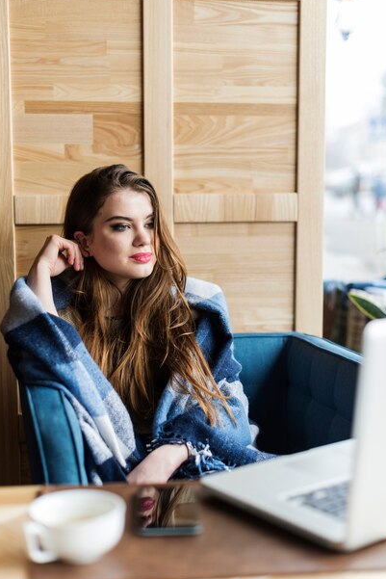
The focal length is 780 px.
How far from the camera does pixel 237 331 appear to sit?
2.41m

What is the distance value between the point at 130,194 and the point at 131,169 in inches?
11.8

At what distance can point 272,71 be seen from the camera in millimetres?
2342

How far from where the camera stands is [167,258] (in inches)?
81.4

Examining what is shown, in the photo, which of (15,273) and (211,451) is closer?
(211,451)

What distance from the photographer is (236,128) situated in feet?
7.68

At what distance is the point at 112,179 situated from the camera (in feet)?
6.65

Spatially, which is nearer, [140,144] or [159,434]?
[159,434]

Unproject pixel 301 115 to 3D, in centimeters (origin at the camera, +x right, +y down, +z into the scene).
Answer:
(33, -53, 236)

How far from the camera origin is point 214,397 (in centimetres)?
194

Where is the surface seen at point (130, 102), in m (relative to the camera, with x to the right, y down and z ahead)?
(-0.18, -0.54, 2.28)

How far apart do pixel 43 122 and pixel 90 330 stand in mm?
656

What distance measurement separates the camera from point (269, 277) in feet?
7.88

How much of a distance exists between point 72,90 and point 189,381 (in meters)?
0.93

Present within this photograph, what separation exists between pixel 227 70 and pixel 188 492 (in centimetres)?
154

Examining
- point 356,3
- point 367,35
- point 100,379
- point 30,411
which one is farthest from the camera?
point 367,35

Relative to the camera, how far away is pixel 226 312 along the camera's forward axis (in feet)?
6.71

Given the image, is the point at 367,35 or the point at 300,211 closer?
the point at 300,211

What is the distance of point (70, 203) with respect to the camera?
2099 millimetres

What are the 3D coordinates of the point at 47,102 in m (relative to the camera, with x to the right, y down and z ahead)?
(-0.42, -0.54, 2.24)

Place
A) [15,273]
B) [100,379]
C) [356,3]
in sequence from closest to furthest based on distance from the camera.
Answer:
[100,379], [15,273], [356,3]

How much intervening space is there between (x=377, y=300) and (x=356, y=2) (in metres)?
1.25

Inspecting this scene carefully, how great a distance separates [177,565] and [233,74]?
1.72m
